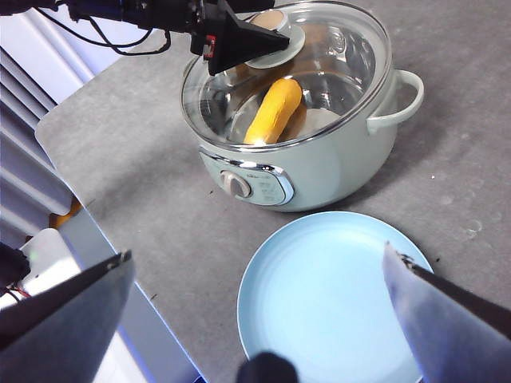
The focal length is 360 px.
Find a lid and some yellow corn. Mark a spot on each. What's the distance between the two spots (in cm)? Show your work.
Lid: at (341, 65), depth ≈ 46.6 cm
Yellow corn: at (283, 99), depth ≈ 45.3 cm
Gap across the image ≈ 8.9 cm
Depth gap = 46.6 - 45.3 = 1.3 cm
Total distance = √(gap across the image² + depth gap²) = √(8.9² + 1.3²) = 9.0 cm
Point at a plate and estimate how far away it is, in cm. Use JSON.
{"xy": [314, 306], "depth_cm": 37.6}
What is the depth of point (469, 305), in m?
0.09
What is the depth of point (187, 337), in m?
0.41
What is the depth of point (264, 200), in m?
0.40
